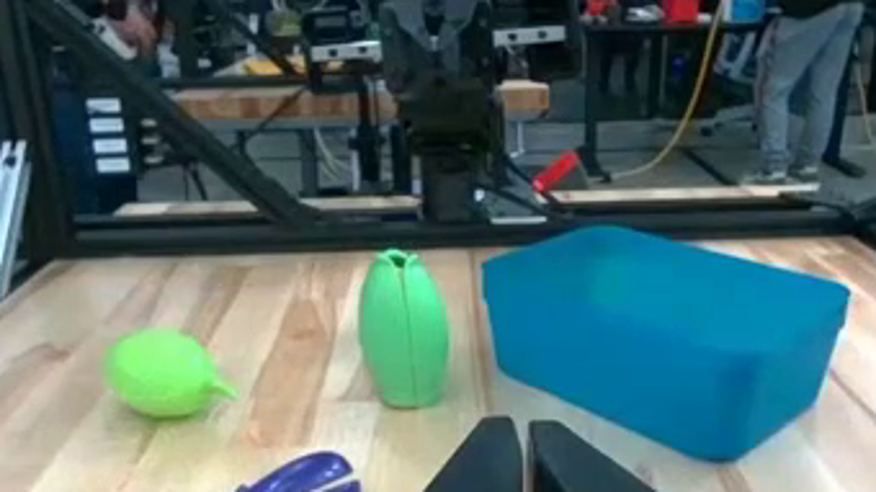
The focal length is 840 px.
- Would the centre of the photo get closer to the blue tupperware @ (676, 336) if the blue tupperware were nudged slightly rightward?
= no
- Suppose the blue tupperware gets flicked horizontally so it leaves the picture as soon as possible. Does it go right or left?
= right
